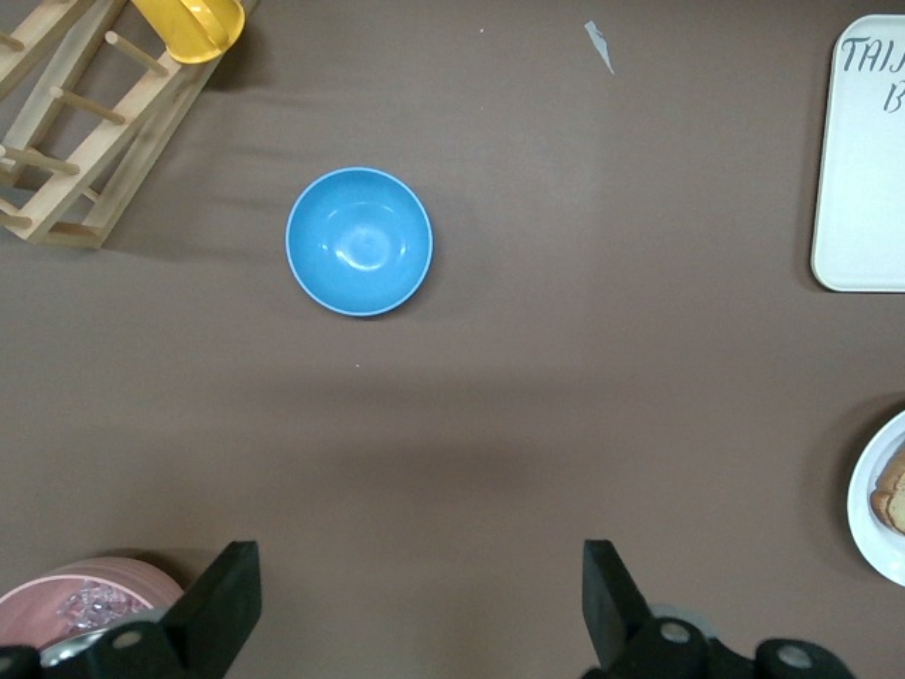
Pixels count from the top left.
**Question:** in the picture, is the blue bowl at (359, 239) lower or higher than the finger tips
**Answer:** higher

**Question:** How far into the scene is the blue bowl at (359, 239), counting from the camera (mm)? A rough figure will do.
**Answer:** 538 mm

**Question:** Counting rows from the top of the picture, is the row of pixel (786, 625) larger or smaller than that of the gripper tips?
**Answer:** larger

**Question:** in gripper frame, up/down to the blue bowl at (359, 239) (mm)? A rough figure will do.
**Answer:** 133 mm up

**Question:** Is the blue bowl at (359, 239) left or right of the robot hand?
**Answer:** left

